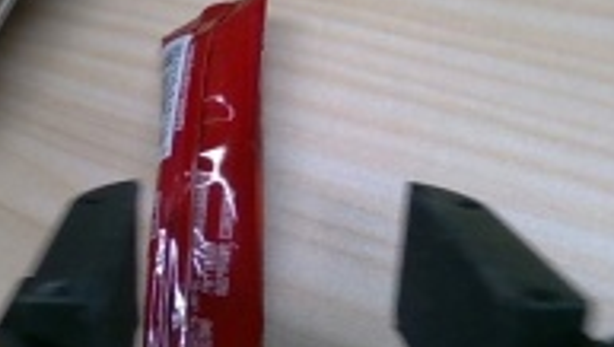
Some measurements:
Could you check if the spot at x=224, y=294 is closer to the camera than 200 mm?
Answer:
yes
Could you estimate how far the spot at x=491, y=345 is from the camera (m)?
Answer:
~0.077 m
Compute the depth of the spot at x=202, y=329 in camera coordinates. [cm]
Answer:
~11.0 cm
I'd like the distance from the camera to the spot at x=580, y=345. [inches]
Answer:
~3.0 in
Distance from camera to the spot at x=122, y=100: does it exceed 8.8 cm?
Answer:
yes
